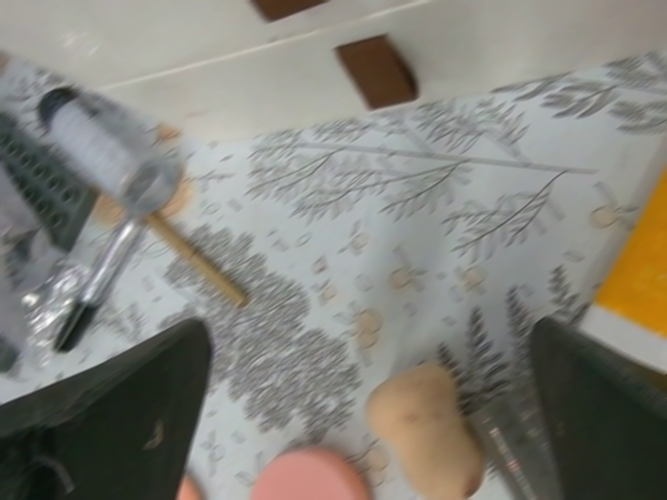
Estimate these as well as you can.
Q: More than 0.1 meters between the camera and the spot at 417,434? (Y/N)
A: Y
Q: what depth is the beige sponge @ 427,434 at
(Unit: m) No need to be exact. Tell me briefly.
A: 0.20 meters.
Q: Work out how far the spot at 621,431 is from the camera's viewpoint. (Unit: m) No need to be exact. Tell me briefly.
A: It's 0.09 meters away.
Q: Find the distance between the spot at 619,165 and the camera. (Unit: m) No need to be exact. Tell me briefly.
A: 0.21 meters.
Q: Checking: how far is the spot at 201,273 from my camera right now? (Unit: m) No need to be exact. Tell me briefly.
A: About 0.29 meters.
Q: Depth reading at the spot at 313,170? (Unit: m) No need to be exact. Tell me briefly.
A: It's about 0.28 meters away.
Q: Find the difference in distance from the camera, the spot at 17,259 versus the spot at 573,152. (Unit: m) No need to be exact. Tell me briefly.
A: The gap is 0.11 meters.
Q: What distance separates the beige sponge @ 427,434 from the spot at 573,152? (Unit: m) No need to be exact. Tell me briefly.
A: Close to 0.13 meters.
